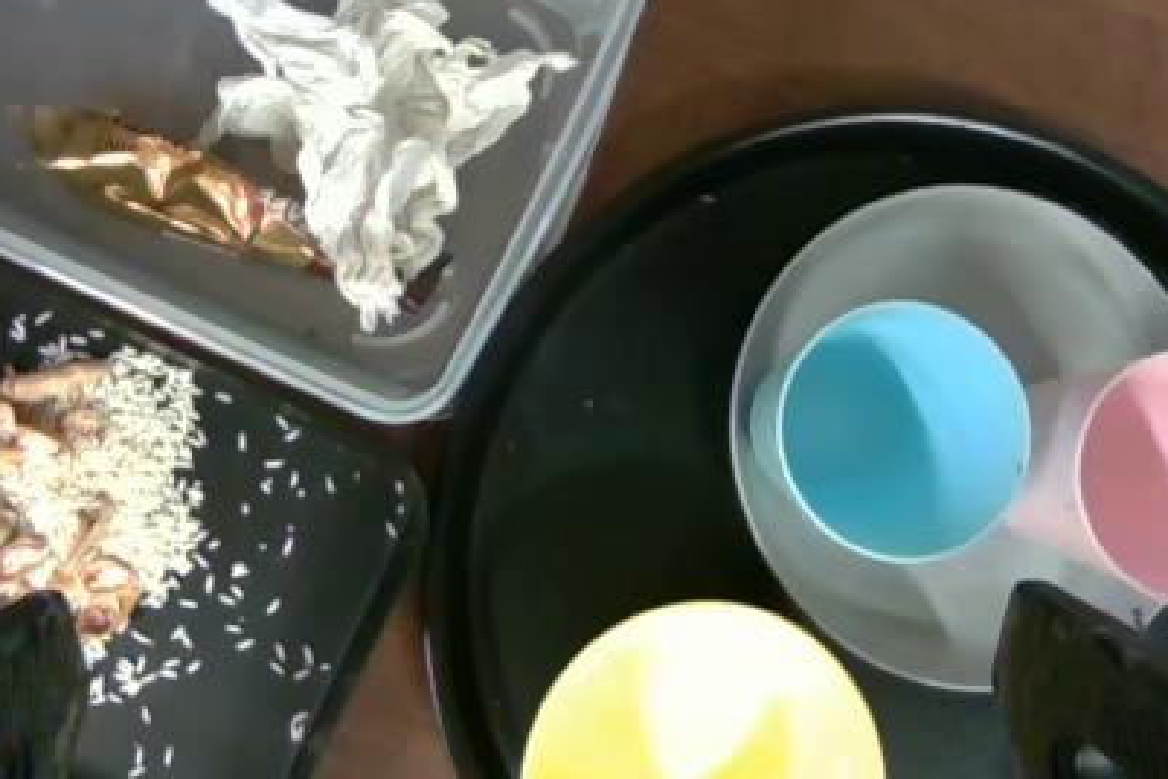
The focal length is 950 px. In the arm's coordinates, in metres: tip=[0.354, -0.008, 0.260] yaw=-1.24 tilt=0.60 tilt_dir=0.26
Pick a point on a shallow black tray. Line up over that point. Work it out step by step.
Shallow black tray: at (594, 533)
Going straight down, the gripper lands at: (509, 496)
Offset right in the image ≈ 0.032 m
Offset up in the image ≈ -0.014 m
Image right, in the arm's axes = (cos(yaw), sin(yaw)) = (cos(-1.24), sin(-1.24)) = (0.325, -0.946)
Image up, in the arm's axes = (-sin(yaw), cos(yaw)) = (0.946, 0.325)
Move = offset right · image right + offset up · image up = 0.032 · (0.325, -0.946) + (-0.014) · (0.946, 0.325) = (-0.003, -0.035) m
Goal = tip + move = (0.354, -0.008) + (-0.003, -0.035) = (0.351, -0.043) m
Length of the move = √((-0.003)² + (-0.035)²) = 0.035 m
Already lined up (within 0.02 m)? 0.035 ≥ 0.02, so no
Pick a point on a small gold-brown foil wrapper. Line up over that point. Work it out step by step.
Small gold-brown foil wrapper: at (123, 167)
Going straight down, the gripper lands at: (509, 496)
Offset right in the image ≈ -0.142 m
Offset up in the image ≈ 0.117 m
Image right, in the arm's axes = (cos(yaw), sin(yaw)) = (cos(-1.24), sin(-1.24)) = (0.325, -0.946)
Image up, in the arm's axes = (-sin(yaw), cos(yaw)) = (0.946, 0.325)
Move = offset right · image right + offset up · image up = -0.142 · (0.325, -0.946) + 0.117 · (0.946, 0.325) = (0.065, 0.172) m
Goal = tip + move = (0.354, -0.008) + (0.065, 0.172) = (0.419, 0.164) m
Length of the move = √(0.065² + 0.172²) = 0.184 m
Already lined up (within 0.02 m)? 0.184 ≥ 0.02, so no
